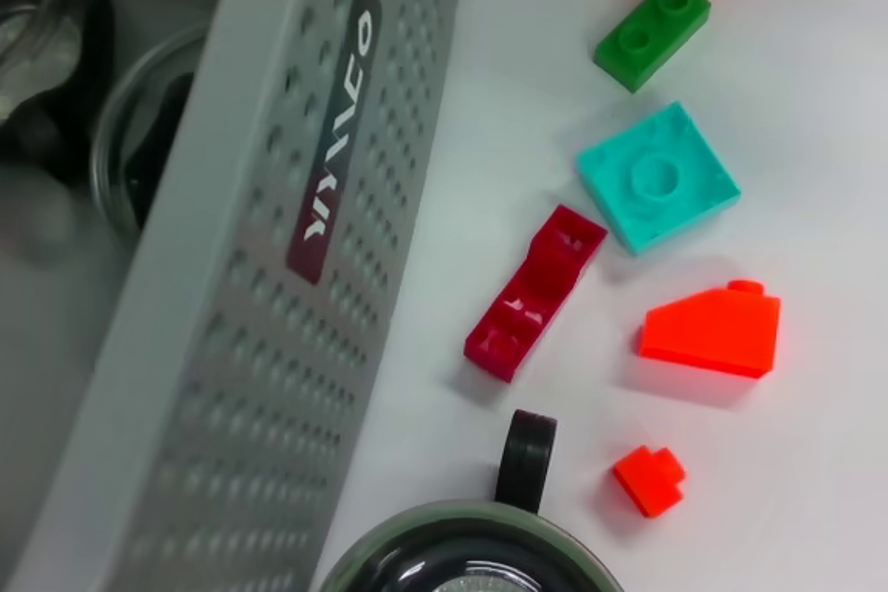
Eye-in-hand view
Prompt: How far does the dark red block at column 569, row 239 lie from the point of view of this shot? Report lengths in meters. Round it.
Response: ~0.26m

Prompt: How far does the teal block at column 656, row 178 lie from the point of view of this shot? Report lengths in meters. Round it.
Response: ~0.26m

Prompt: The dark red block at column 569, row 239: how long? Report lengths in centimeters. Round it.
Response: ~5cm

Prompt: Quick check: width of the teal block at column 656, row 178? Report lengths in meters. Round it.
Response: ~0.03m

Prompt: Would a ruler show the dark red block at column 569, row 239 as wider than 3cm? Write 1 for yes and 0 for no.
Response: 0

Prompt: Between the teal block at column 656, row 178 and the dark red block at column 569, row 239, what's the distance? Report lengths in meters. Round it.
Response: ~0.03m

